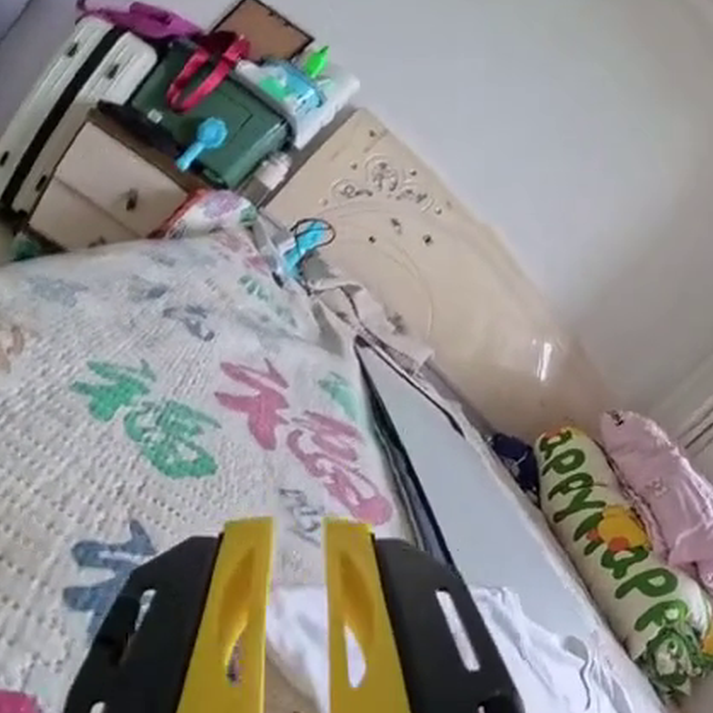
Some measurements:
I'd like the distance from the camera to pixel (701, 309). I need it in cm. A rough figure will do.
324 centimeters
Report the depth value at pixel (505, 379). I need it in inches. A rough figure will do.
123 inches
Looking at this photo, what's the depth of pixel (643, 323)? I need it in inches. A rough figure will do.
127 inches
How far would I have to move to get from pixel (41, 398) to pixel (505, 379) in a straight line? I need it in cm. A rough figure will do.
305 centimeters
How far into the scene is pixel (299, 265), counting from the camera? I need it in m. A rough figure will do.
2.24 meters
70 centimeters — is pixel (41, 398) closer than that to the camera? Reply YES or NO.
YES
